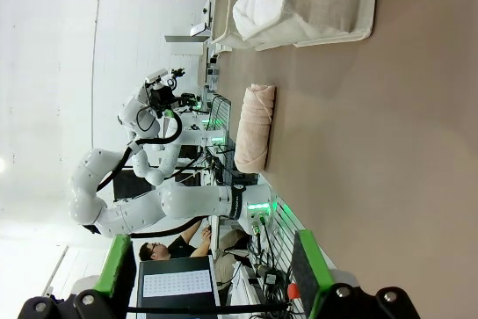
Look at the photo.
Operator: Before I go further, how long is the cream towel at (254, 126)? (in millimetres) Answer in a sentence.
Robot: The longest visible dimension of the cream towel at (254, 126) is 210 mm.
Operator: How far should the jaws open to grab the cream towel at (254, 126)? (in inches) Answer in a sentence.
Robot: Measured across, the cream towel at (254, 126) comes to 3.1 in.
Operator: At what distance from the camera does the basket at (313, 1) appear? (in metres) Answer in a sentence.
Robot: The z-distance from the camera to the basket at (313, 1) is 0.336 m.
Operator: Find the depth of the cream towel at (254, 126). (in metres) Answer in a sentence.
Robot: From where the picture was taken, the cream towel at (254, 126) is about 0.736 m away.
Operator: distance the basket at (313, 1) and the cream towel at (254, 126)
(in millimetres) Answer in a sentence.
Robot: Measured point to point, the basket at (313, 1) and the cream towel at (254, 126) are 415 mm apart.
